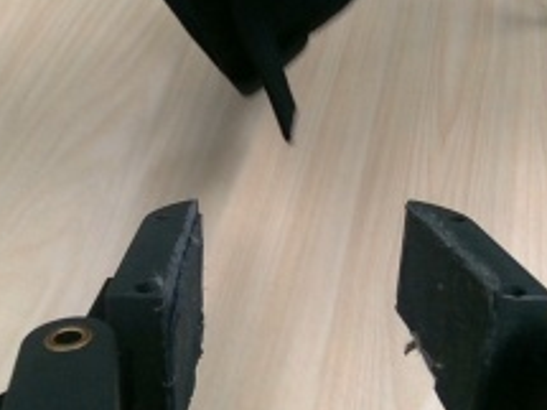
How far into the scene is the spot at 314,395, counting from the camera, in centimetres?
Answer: 22.0 centimetres.
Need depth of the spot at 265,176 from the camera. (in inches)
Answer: 11.2 inches.
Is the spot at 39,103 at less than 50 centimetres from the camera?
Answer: Yes.
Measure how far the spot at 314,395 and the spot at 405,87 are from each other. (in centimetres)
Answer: 19.4 centimetres.
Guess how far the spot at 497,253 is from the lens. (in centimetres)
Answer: 8.3 centimetres.
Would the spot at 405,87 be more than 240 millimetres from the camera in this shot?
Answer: Yes.
